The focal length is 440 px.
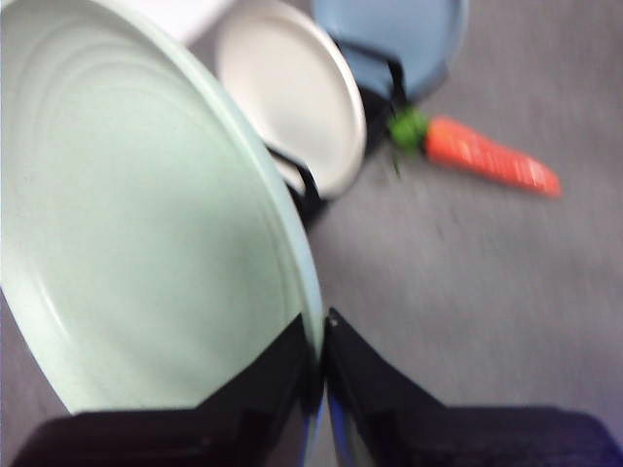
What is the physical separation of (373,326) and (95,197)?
0.306m

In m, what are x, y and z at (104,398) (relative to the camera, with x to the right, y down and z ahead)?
(-0.099, 0.076, 0.205)

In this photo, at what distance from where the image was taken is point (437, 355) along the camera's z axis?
15.84 inches

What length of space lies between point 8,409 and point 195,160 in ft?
1.816

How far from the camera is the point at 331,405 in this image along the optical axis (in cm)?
10.9

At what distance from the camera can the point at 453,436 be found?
53 mm

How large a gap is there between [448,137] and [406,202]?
0.079 metres

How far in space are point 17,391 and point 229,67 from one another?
0.459 meters

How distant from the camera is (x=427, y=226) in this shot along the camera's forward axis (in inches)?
18.00

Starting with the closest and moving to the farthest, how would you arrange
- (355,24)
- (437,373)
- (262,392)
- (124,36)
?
(262,392) → (124,36) → (437,373) → (355,24)

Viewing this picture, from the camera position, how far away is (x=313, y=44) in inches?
15.48

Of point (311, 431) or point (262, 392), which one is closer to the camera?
point (262, 392)

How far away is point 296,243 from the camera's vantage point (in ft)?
0.361

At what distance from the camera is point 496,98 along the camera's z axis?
0.498 meters

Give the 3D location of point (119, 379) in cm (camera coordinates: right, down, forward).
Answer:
(-9.2, 6.7, 20.5)

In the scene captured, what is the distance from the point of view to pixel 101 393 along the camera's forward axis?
0.206 meters

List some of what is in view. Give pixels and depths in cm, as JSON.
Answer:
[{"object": "blue plate", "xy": [388, 29], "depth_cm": 50.2}, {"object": "green plate", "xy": [146, 234], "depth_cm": 17.4}, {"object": "cream plate", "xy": [281, 92], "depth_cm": 47.1}]

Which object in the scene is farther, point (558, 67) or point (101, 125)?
point (558, 67)
